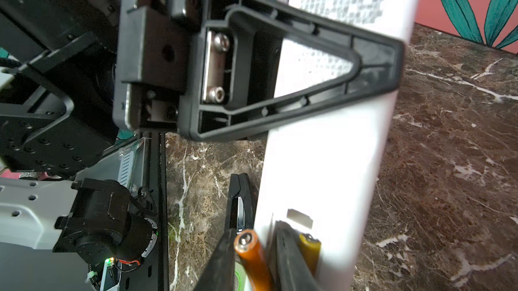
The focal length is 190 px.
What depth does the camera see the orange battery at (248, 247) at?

76 millimeters

